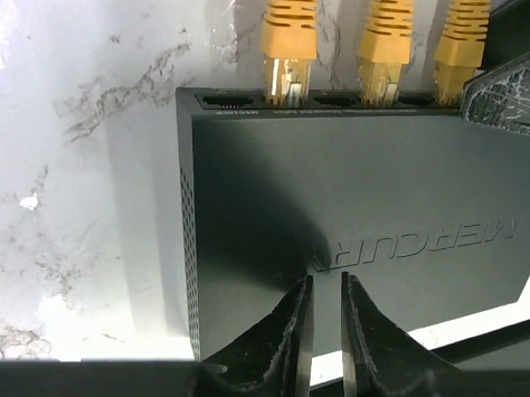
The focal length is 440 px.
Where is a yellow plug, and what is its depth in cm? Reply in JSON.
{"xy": [290, 18], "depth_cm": 11.1}
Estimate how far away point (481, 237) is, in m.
0.181
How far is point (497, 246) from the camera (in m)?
0.188
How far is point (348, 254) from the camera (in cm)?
15.3
